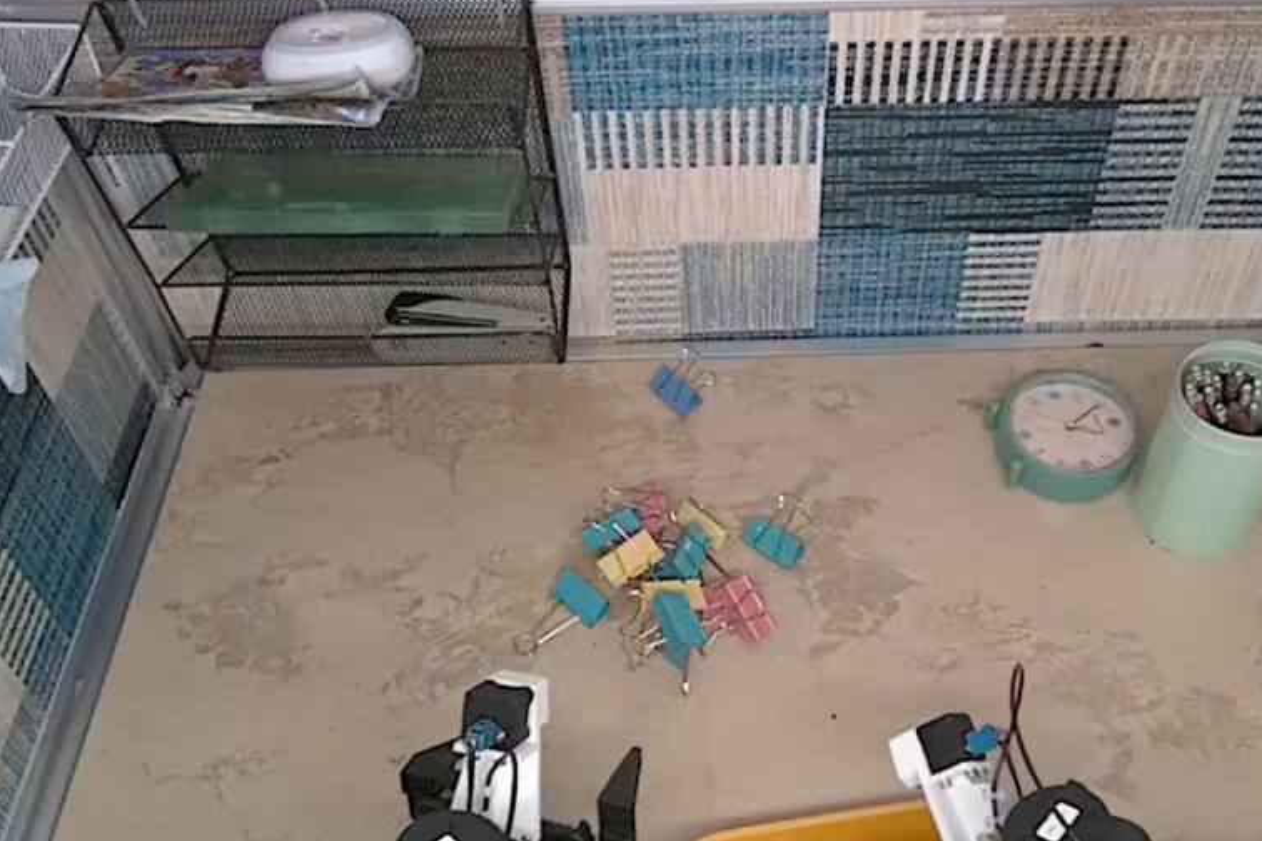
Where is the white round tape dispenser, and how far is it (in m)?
(323, 52), 0.913 m
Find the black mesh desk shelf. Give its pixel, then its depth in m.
(358, 177), 1.091 m
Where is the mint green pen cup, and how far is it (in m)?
(1211, 474), 0.990 m
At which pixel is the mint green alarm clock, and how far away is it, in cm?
(1055, 436), 112.5 cm
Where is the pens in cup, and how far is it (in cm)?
(1234, 399), 95.1 cm
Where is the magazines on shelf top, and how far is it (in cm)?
(211, 82), 93.3 cm
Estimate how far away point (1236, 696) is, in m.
0.988
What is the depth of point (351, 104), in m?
0.817
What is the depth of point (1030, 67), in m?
1.049
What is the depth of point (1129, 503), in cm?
110.4
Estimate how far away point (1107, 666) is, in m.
1.003
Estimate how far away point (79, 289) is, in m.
1.118
